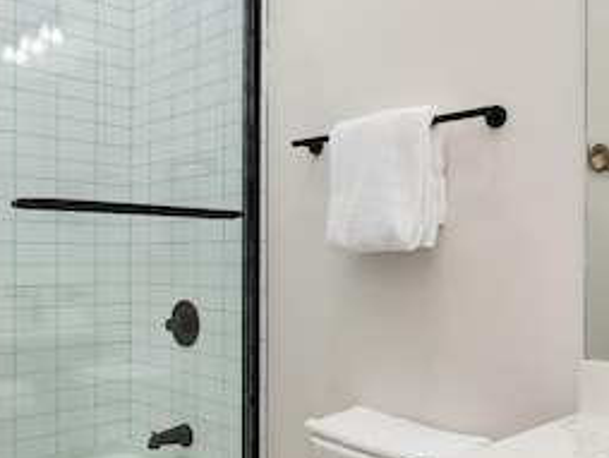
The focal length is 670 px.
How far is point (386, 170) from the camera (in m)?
1.459
